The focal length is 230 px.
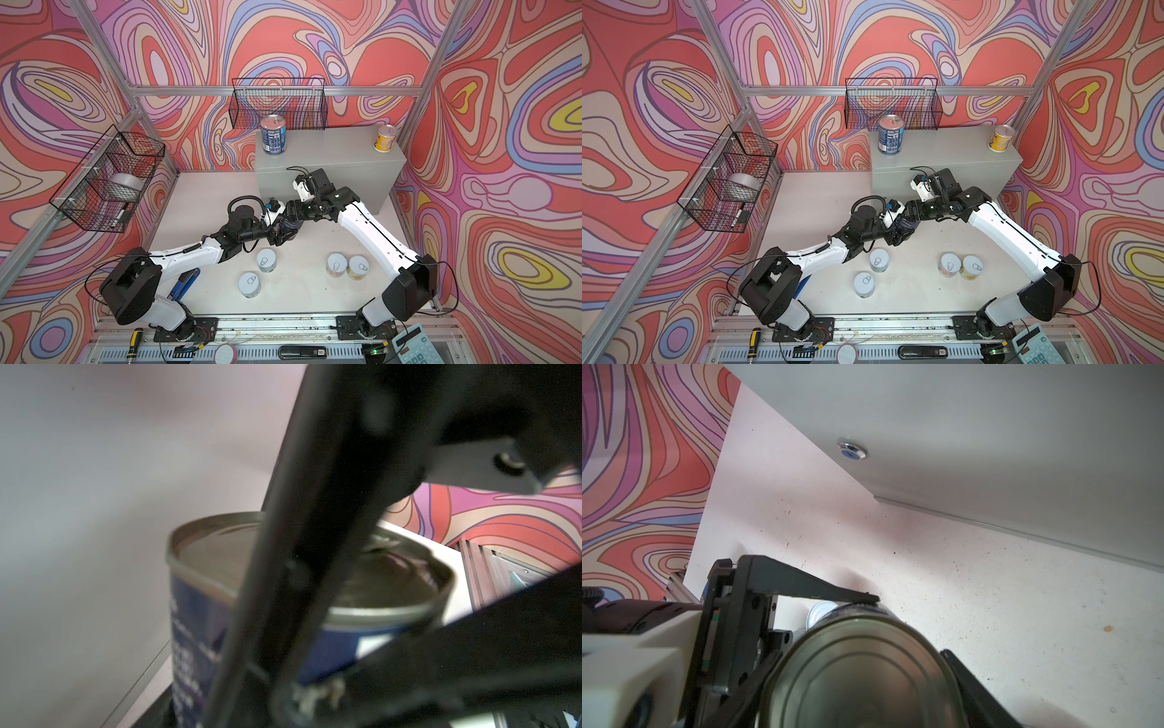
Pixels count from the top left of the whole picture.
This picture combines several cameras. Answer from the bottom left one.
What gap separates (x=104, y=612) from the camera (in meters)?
0.162

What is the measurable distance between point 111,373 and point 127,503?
66 mm

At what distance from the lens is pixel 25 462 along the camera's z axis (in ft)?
0.316

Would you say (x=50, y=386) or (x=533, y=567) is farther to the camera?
(x=533, y=567)

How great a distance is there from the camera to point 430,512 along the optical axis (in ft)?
1.894

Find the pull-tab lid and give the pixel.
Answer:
(212, 558)

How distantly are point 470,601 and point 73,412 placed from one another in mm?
555

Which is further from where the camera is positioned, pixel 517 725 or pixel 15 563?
pixel 517 725

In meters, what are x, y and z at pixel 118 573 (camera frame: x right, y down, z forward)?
(-0.121, 0.018, 0.163)

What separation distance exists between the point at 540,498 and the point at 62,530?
28.20 inches

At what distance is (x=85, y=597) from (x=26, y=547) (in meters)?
0.049

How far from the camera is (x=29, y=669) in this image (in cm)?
12.7

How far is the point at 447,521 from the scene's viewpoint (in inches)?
22.51

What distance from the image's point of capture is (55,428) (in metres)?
0.102

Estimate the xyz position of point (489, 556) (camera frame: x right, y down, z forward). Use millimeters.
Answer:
(455, 22, 542)

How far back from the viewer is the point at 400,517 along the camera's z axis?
615 millimetres

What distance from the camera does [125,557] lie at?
164mm

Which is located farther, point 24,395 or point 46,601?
point 46,601
